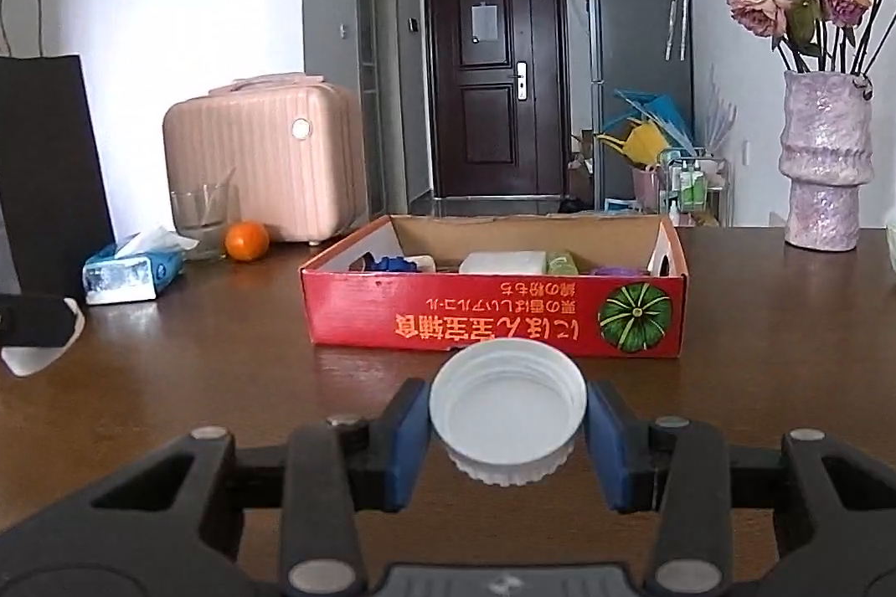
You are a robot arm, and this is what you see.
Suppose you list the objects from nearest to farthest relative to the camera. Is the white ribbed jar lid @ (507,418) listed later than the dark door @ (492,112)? No
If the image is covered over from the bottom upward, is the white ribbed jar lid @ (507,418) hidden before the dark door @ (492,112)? Yes
